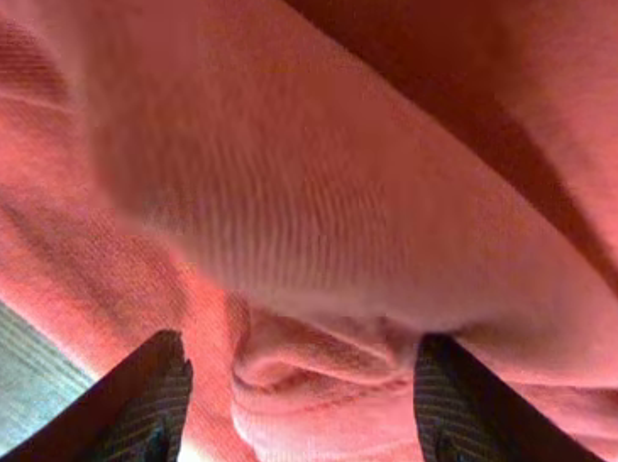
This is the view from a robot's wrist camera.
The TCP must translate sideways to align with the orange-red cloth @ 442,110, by 2.2 centimeters to the right.
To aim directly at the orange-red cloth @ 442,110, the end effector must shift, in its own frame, up.
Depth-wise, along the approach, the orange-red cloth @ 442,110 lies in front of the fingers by 1.0 centimeters.
